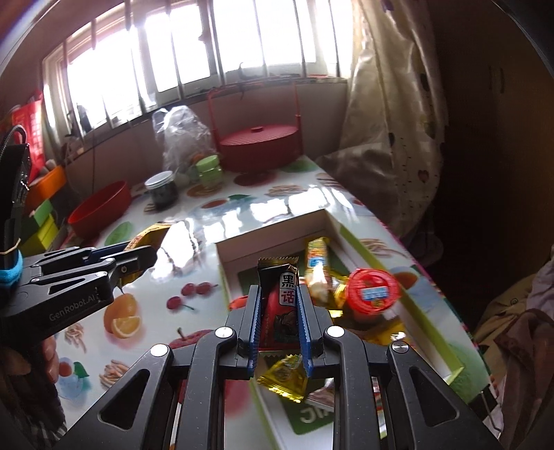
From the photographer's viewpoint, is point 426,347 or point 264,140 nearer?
point 426,347

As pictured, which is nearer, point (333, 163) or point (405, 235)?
point (405, 235)

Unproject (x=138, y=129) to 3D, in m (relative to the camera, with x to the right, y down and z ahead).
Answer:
(-0.455, -0.352, 0.531)

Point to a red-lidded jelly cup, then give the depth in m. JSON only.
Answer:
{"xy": [372, 294], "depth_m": 0.155}

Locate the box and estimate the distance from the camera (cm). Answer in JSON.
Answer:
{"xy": [274, 239], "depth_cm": 27.0}

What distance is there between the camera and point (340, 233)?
24.9 centimetres

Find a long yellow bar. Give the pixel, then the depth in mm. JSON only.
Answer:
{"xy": [317, 263], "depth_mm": 199}

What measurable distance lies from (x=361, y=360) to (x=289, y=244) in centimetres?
22.1

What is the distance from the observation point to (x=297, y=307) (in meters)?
0.105

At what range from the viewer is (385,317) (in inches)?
6.93

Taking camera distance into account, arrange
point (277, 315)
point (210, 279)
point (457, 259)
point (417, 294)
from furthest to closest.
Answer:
point (457, 259)
point (210, 279)
point (417, 294)
point (277, 315)

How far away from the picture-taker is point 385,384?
55mm

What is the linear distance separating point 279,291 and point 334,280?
0.110m

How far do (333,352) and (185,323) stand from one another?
0.622ft

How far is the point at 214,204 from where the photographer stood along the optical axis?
1.301 ft

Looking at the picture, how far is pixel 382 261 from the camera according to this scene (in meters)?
0.232

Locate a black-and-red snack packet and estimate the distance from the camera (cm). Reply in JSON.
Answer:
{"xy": [280, 298], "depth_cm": 10.9}

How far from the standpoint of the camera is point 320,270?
0.189 meters

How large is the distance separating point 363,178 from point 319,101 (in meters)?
0.319

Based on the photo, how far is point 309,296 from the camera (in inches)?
4.01

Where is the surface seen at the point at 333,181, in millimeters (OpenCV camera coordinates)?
(114, -107, 402)
